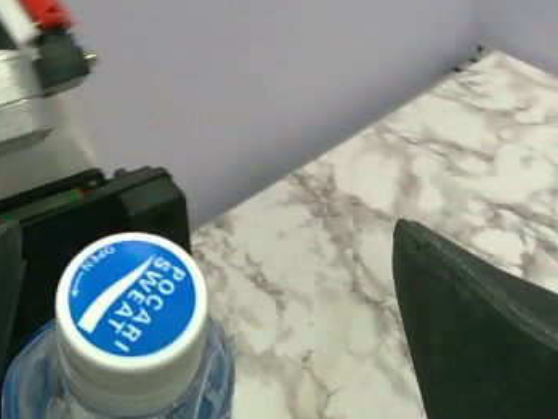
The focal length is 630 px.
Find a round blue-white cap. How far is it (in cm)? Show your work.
Location: (130, 312)
Endpoints: (131, 233), (131, 414)
Size in the image = 414 - 233 = 181 px
Real size ≈ 3.5 cm
Depth = focal length × real size / size in the image = 630 × 3.5 / 181 = 12.2 cm
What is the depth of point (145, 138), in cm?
77.5
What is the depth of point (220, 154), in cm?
83.8
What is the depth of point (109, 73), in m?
0.715
